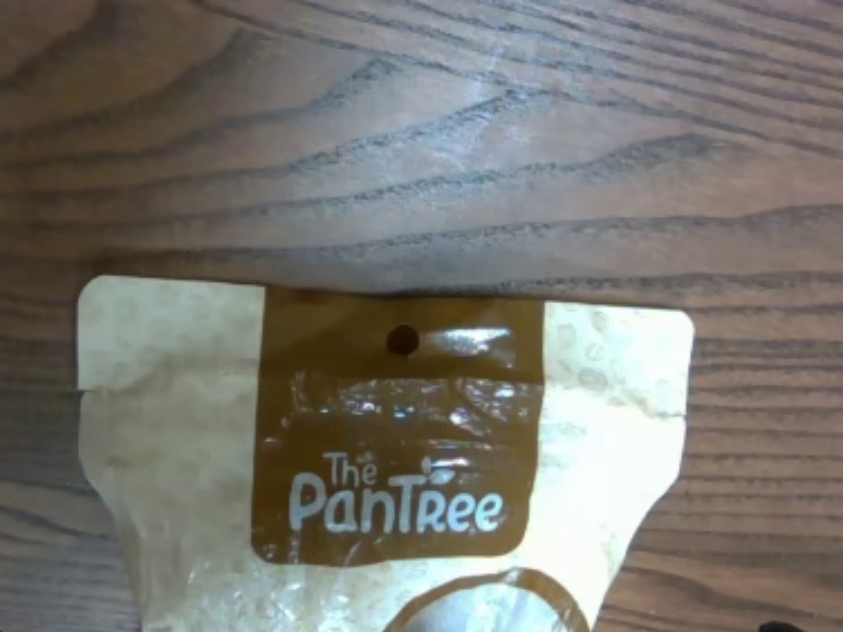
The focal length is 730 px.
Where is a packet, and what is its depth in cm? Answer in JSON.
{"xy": [382, 467], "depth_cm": 17.3}
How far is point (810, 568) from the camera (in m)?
0.23
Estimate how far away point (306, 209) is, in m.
0.18
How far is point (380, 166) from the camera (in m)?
0.18
